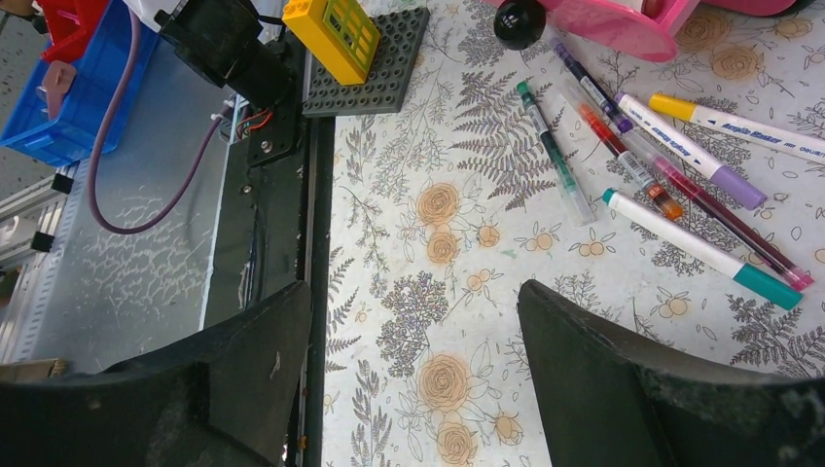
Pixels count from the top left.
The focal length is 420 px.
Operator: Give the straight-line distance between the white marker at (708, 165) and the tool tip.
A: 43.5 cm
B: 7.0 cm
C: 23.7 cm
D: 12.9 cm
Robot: C
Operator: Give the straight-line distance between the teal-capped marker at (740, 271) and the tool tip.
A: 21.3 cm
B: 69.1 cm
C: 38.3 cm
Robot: A
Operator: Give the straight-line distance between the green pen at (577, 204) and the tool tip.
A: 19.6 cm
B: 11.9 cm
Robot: A
